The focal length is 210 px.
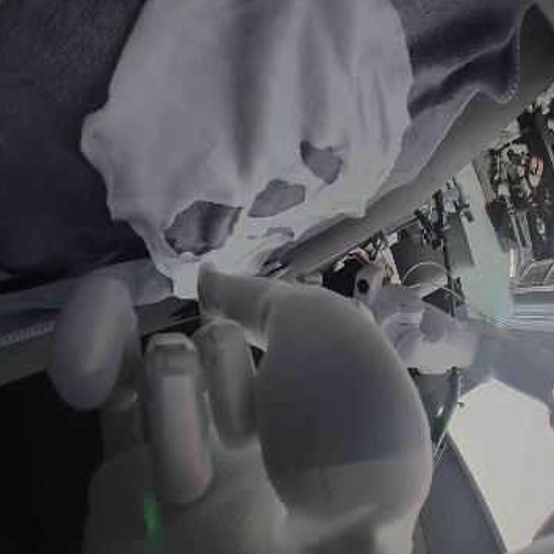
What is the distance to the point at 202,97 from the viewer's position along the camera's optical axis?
0.169 ft

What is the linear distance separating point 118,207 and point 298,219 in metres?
0.152

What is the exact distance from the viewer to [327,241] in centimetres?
39.4

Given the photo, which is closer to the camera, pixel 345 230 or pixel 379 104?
pixel 379 104

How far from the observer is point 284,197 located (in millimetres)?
141

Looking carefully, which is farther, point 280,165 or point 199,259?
point 199,259

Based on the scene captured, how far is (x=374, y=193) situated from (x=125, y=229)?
23.1 cm

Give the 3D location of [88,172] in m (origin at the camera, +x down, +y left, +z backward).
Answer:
(-0.028, 0.056, -0.046)

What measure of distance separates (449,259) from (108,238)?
35.90 inches

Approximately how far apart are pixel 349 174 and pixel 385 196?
16.8cm

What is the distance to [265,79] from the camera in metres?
0.053

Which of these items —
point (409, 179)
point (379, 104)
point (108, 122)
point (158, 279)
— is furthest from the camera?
point (409, 179)

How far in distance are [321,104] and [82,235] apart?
102mm

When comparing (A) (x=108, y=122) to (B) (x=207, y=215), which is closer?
(A) (x=108, y=122)

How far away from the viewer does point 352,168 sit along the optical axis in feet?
0.459

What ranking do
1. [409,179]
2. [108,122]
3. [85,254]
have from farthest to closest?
[409,179]
[85,254]
[108,122]

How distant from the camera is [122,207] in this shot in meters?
0.065

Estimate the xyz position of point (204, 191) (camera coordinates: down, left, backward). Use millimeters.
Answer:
(-30, 31, -87)

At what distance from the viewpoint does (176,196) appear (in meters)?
0.080

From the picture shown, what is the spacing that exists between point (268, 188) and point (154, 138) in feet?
0.234

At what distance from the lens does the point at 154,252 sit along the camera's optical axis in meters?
0.101

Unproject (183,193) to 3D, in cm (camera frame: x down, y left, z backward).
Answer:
(-2.9, 3.8, -8.1)

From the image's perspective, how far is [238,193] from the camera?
0.097 m
